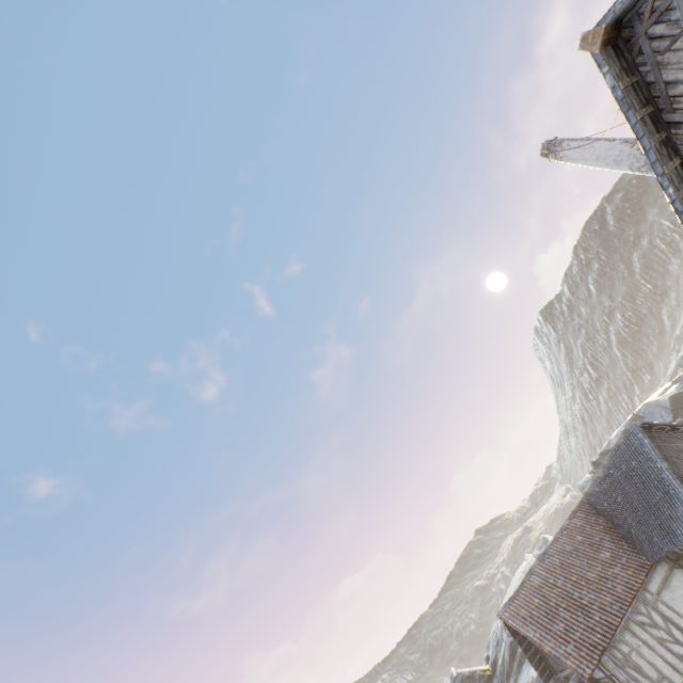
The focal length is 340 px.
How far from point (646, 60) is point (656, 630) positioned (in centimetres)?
1828

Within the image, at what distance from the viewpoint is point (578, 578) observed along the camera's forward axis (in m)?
15.3

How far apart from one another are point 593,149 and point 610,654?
1775 cm

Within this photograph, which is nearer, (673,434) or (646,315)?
(673,434)

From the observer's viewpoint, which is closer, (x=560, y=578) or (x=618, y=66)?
(x=618, y=66)

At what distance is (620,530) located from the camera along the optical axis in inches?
627

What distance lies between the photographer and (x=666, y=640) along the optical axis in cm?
1249

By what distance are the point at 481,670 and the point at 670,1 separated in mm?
42365

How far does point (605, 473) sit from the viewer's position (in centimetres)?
1650

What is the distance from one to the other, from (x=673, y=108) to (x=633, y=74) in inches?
34.5

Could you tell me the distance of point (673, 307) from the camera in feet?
232

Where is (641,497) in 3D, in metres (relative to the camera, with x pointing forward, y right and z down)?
(14.17, 12.47, 6.49)

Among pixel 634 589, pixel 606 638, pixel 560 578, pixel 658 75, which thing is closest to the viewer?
pixel 658 75

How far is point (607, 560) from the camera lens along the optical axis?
15.2 meters

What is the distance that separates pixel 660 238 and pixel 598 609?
92.6 m

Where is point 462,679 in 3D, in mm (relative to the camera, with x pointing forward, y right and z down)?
(28984, 10280, 28667)

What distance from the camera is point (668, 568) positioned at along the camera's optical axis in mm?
13977

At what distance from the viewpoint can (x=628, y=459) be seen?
14688mm

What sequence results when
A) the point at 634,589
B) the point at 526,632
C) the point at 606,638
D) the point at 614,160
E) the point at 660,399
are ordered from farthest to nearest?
1. the point at 660,399
2. the point at 526,632
3. the point at 634,589
4. the point at 606,638
5. the point at 614,160

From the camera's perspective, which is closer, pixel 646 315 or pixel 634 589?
pixel 634 589

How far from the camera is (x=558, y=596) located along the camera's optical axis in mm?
15164

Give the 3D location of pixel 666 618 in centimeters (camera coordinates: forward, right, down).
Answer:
(1291, 1229, 1047)

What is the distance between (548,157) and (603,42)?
7.68m
